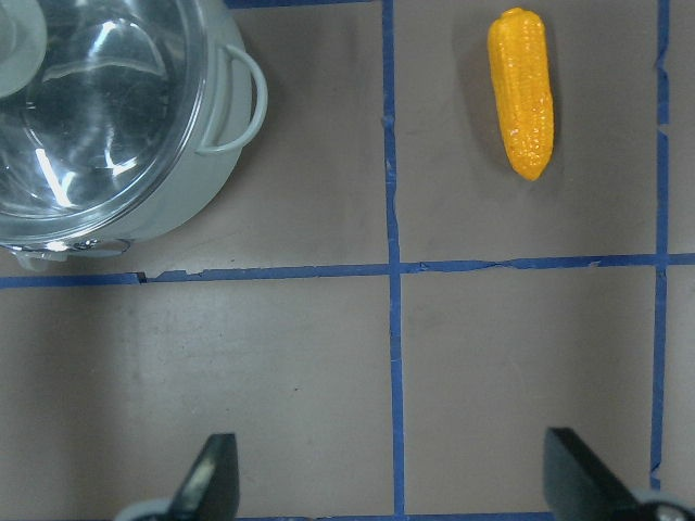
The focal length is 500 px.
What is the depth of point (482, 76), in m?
0.438
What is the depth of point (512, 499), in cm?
47.0
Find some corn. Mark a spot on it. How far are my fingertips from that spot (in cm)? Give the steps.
Where the fingertips would meet: at (388, 445), depth ≈ 16.0 cm
Corn: at (517, 51), depth ≈ 40.1 cm
Forward = object depth - fingertip depth = 40.1 - 16.0 = 24.1 cm
Right of the fingertips ≈ 12.0 cm
Down from the fingertips ≈ -22.5 cm
Distance = √(forward² + right² + down²) = √(24.1² + 12.0² + (-22.5)²) = 35.1 cm
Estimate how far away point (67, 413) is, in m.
0.475
